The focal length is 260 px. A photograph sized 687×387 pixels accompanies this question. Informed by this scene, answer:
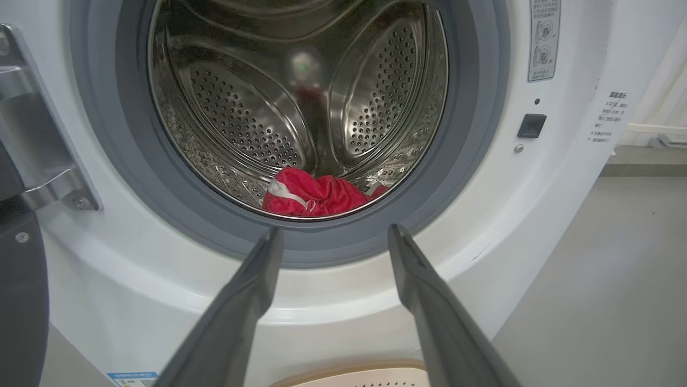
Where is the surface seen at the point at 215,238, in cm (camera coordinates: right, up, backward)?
(-12.6, -5.1, -26.0)

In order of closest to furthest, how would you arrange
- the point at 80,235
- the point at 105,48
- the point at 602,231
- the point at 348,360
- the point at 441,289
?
the point at 441,289, the point at 105,48, the point at 80,235, the point at 348,360, the point at 602,231

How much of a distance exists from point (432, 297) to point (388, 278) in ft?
0.91

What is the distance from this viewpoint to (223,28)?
448mm

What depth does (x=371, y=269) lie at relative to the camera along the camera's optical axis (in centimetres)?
31.7

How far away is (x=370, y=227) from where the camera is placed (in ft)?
1.01

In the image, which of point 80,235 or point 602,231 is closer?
point 80,235

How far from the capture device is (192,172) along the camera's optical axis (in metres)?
0.29

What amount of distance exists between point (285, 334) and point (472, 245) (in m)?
0.26

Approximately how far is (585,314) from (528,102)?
0.65 m

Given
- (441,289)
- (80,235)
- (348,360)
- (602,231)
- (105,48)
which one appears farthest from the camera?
(602,231)

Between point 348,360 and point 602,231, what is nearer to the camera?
point 348,360

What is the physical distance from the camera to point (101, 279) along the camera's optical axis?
24.7cm

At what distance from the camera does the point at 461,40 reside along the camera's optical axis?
0.21 metres

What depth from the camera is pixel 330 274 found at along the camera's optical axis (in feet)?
1.03

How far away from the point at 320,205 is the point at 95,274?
0.27m

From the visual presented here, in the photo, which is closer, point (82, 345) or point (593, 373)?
point (82, 345)

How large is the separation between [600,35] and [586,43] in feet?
0.03

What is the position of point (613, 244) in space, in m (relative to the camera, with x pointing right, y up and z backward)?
(0.840, -0.177, -0.773)

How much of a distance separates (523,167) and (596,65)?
0.10 meters

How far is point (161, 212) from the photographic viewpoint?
0.23 meters

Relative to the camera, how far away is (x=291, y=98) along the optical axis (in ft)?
1.79

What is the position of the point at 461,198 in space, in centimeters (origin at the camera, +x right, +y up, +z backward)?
(12.6, -1.2, -27.8)
